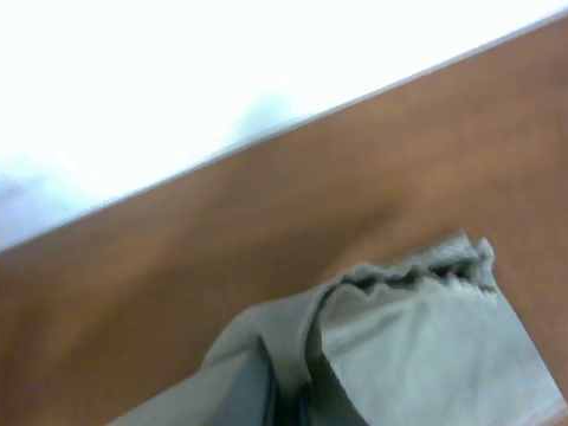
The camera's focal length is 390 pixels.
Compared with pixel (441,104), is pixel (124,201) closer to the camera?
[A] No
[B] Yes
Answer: [A]
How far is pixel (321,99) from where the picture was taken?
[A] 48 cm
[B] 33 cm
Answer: [A]
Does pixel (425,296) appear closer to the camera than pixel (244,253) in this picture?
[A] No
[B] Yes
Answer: [B]
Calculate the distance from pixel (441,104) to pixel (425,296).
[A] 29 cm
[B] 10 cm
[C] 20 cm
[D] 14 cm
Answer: [C]
